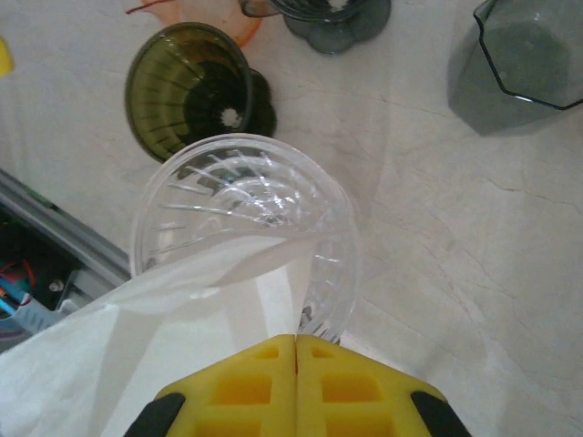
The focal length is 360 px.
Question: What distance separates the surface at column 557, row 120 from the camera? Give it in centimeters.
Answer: Roughly 27.5 cm

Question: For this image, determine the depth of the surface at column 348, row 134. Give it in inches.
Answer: Roughly 12.5 in

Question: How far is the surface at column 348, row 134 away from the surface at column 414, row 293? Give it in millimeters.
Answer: Roughly 152 mm

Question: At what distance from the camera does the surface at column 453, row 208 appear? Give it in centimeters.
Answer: Roughly 30.0 cm

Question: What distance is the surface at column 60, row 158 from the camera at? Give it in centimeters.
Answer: Roughly 39.7 cm

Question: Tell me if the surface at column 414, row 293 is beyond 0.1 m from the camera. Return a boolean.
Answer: True

